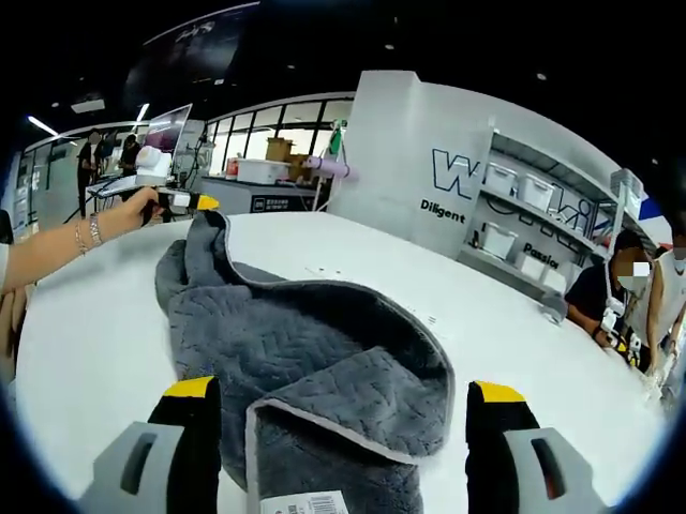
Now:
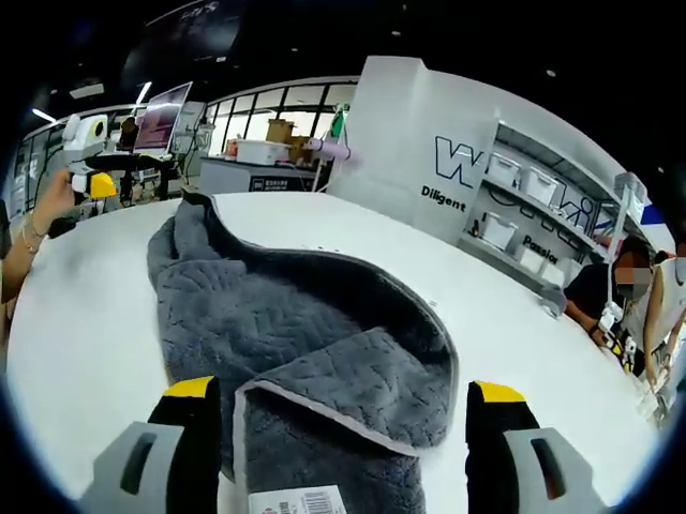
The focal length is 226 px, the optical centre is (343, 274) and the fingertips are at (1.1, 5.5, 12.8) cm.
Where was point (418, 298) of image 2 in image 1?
[414, 318]
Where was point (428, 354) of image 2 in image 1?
[425, 370]
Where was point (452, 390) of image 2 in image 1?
[449, 402]
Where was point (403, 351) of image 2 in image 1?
[401, 368]
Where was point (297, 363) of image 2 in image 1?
[303, 382]
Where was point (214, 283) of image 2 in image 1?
[223, 308]
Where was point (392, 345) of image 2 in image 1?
[391, 363]
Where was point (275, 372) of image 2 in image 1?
[282, 390]
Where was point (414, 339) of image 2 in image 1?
[411, 357]
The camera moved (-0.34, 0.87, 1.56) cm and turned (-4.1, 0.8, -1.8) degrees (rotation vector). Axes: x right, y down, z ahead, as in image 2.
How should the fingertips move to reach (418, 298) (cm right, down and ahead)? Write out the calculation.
Same point in image 1: (414, 318)
Lens distortion: small
Without the rotation = (414, 318) rotated by (4.1, -0.8, 1.8) degrees = (409, 303)
Disparity in x = 409 - 418 = -9 px, too small to triangulate
Depth ≈ 22.9 cm
Right of the camera ≈ 7.9 cm
Down from the camera ≈ 2.5 cm
From the fingertips = (right, down, depth) - fingertips = (7.9, 2.5, 22.9) - (1.1, 5.5, 12.8) = (6.8, -3.0, 10.1) cm
Would closing now pinch that exact spot? no
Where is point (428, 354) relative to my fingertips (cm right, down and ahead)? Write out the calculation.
Same point in image 1: (425, 370)
Lens distortion: too large to triangulate
Depth ≈ 19.8 cm
Right of the camera ≈ 8.2 cm
Down from the camera ≈ 7.8 cm
From the fingertips = (right, down, depth) - fingertips = (8.2, 7.8, 19.8) - (1.1, 5.5, 12.8) = (7.1, 2.3, 7.0) cm
Would closing now pinch that exact spot? no
